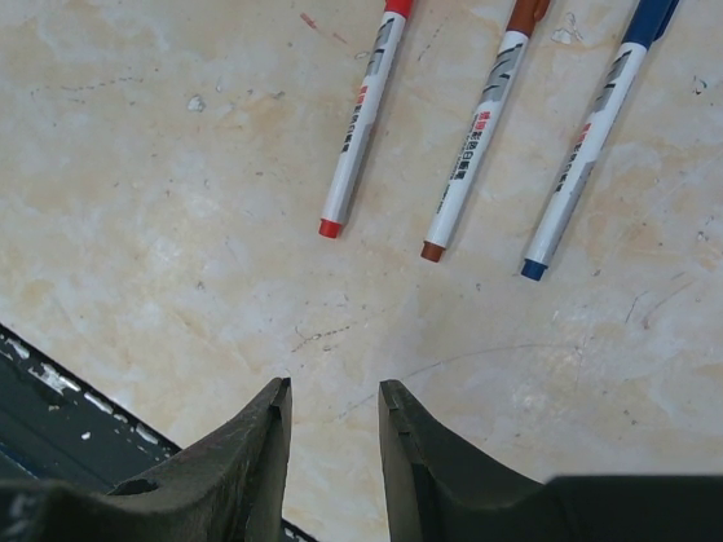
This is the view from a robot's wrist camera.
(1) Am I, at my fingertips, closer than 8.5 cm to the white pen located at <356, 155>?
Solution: no
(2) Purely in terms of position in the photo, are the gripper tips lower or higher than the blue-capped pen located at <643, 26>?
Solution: lower
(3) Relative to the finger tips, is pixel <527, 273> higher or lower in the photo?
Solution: higher
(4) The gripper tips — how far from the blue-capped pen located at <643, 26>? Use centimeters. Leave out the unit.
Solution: 18.5
